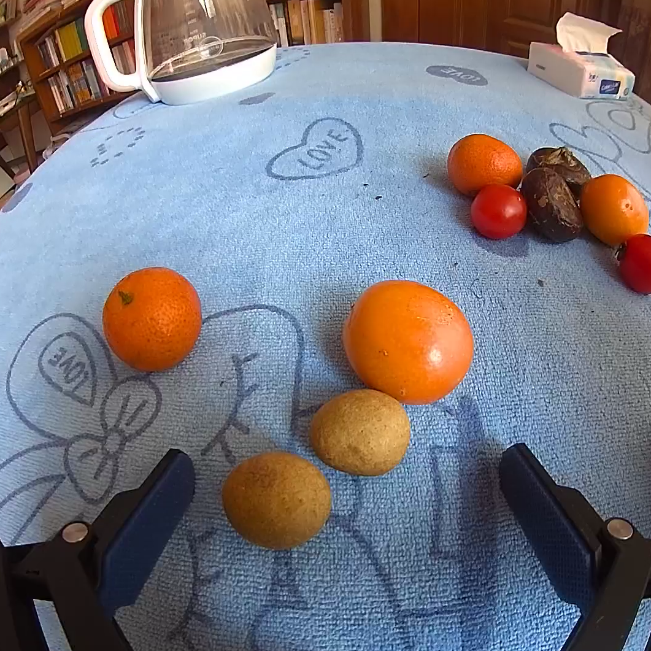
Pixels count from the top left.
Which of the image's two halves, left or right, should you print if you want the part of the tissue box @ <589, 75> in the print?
Right.
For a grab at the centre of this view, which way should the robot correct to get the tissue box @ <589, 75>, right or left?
Right.
